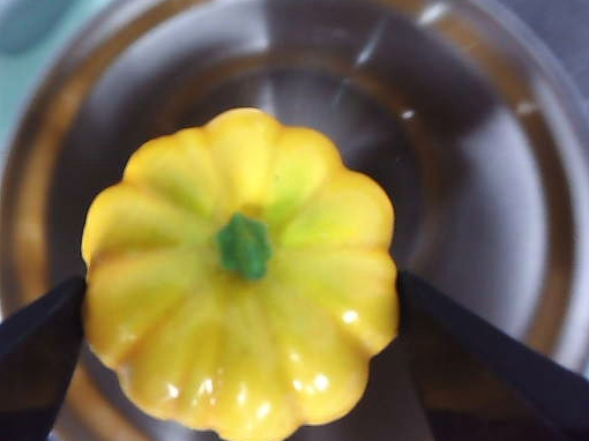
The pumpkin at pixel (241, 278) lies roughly 2 cm from the fingertips.
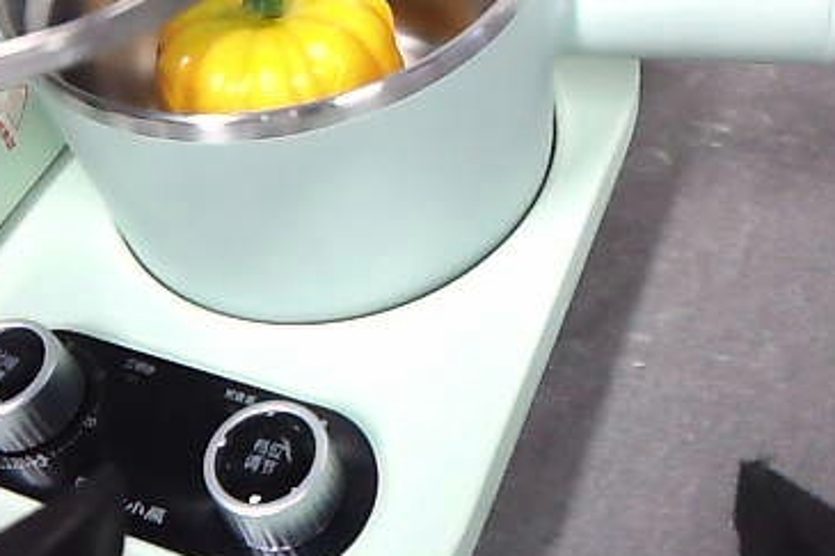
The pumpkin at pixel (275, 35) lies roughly 21 cm from the fingertips.
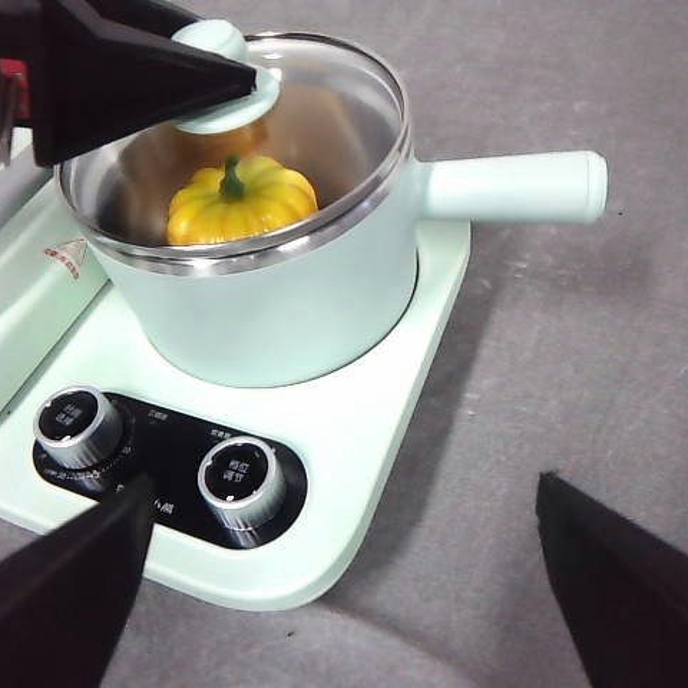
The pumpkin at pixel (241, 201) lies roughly 22 cm from the fingertips.
